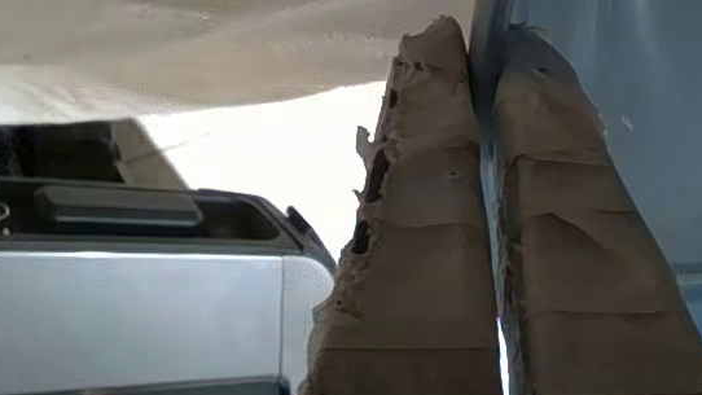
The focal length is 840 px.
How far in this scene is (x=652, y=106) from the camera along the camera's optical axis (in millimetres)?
181

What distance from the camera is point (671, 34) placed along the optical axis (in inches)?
6.85

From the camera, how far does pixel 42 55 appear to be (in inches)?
6.72

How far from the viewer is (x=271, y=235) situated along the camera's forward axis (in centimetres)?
52.5

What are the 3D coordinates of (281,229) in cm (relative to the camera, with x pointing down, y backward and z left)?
(1.8, -53.7, 4.2)

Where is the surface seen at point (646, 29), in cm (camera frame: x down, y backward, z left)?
(-3.5, -17.1, -6.2)

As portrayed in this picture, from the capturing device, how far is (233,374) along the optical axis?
0.546m

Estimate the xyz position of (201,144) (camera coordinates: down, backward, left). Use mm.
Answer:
(-48, -736, 127)

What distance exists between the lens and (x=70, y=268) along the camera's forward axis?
1.467ft

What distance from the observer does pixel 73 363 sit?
0.480 meters

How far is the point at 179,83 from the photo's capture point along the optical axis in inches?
7.75

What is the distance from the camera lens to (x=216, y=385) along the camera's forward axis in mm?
544

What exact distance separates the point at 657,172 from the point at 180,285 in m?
0.346

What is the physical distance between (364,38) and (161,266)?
1.004 feet
